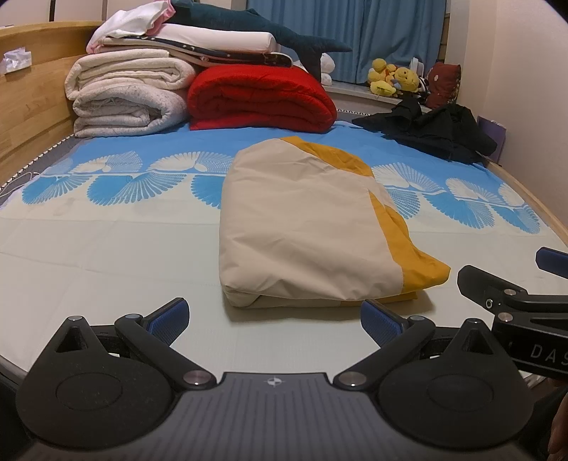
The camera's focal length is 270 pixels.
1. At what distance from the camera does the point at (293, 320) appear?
around 318 mm
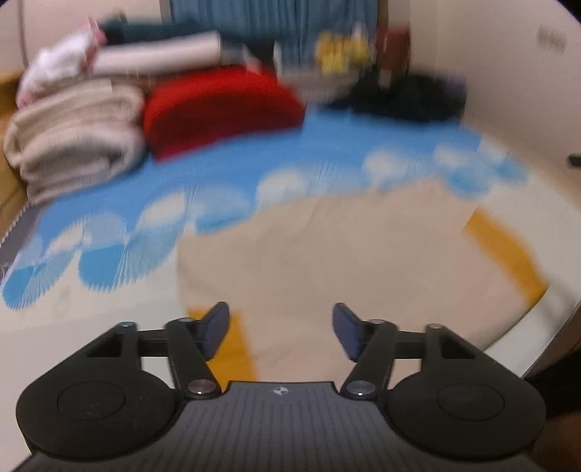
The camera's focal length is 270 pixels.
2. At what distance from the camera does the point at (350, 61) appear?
around 1423 mm
